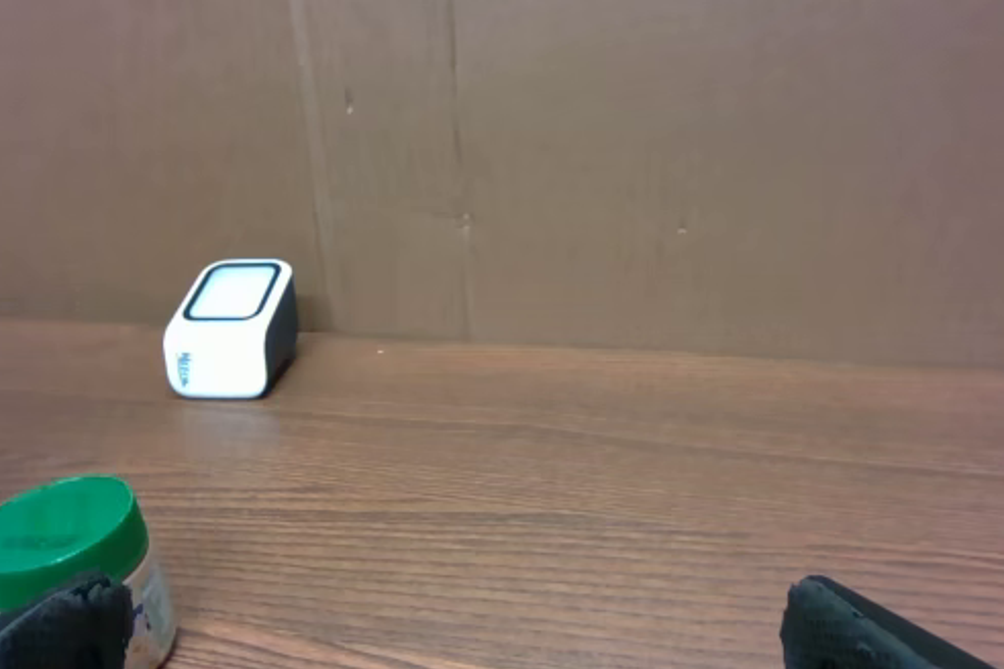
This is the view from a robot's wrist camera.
Prompt: If a waterline drawn on the image rose steadily from its bottom edge, which of the white barcode scanner seen at (233, 329) or the jar seen at (64, 531) would it reach first?
Response: the jar

Prompt: If the white barcode scanner seen at (233, 329) and the jar seen at (64, 531) were towed in a line straight toward the camera, would the jar seen at (64, 531) be in front?
Response: yes

Prompt: A robot reported the white barcode scanner seen at (233, 329) as the less distant object compared with the jar seen at (64, 531). Was that report accurate?
Response: no

Prompt: Reading the picture as a north-up map, is the white barcode scanner seen at (233, 329) further south than the jar seen at (64, 531)?
Response: no

